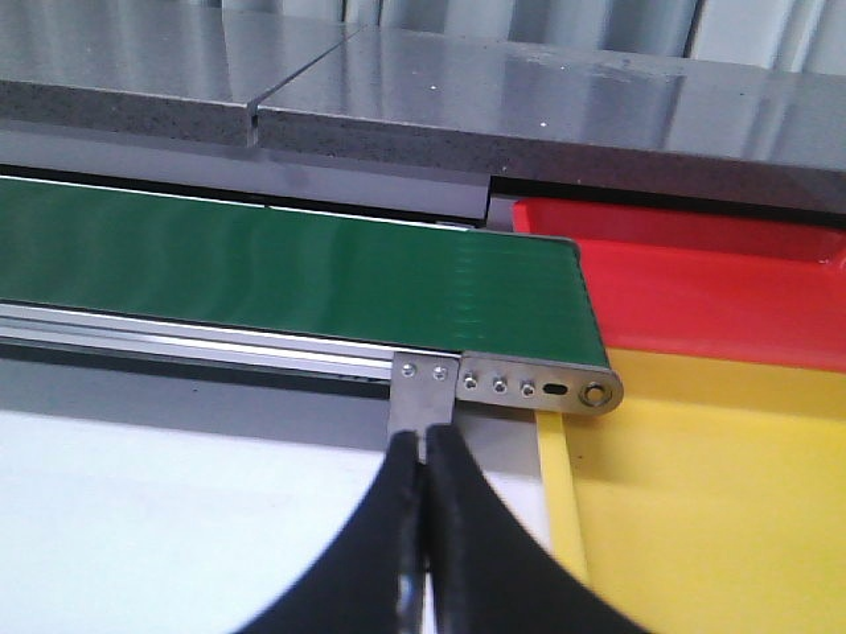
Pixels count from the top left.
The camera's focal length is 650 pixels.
Q: Relative to the claw's center line in the wrist camera, how far up or down is the yellow tray at (697,498), in m? Answer in JSON. Positive means up.
A: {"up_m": -0.14}
Q: right of the claw: the green conveyor belt at (81,247)? Answer in JSON.
A: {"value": false}
Q: The yellow tray at (697,498) — left of the gripper or not? Answer in JSON.
A: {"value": false}
Q: What's the forward offset of the green conveyor belt at (81,247) from the fingertips along the tool axis, in m? Answer in JSON.
A: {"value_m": 0.27}
